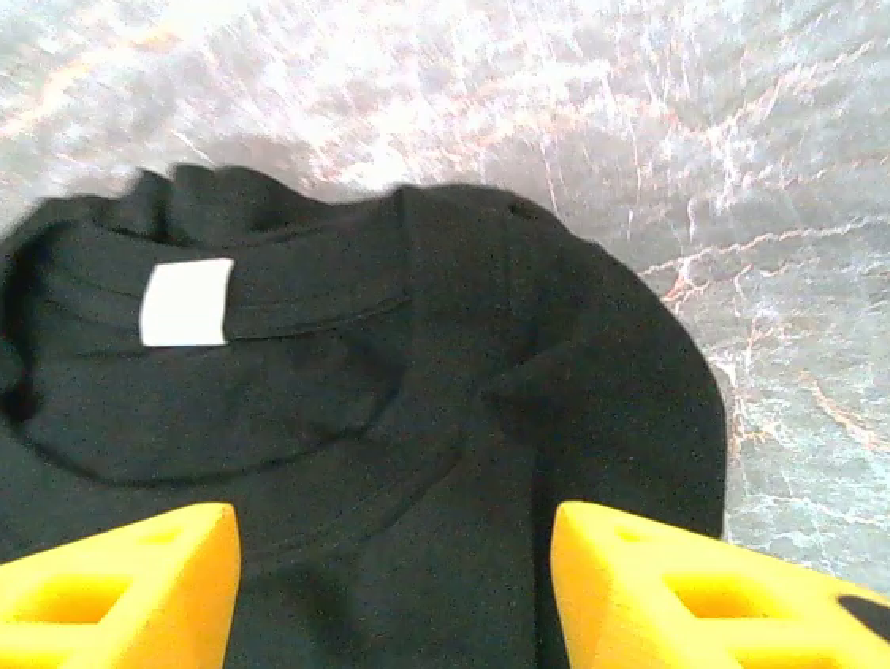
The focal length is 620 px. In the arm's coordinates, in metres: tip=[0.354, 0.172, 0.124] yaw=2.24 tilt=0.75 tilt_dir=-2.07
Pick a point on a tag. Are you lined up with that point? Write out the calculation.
Tag: at (186, 302)
Going straight down, the gripper lands at: (483, 498)
Offset right in the picture ≈ -0.090 m
Offset up in the picture ≈ 0.056 m
Picture right, in the arm's axes = (cos(yaw), sin(yaw)) = (cos(2.24), sin(2.24)) = (-0.620, 0.784)
Picture up, in the arm's axes = (-sin(yaw), cos(yaw)) = (-0.784, -0.620)
Move = offset right * picture right + offset up * picture up = -0.090 * (-0.620, 0.784) + 0.056 * (-0.784, -0.620) = (0.012, -0.105) m
Target = tip + move = (0.354, 0.172) + (0.012, -0.105) = (0.366, 0.067) m
Distance to move = sqrt(0.012^2 + (-0.105)^2) = 0.106 m
Lined up (within 0.02 m)? 0.106 >= 0.02, so no
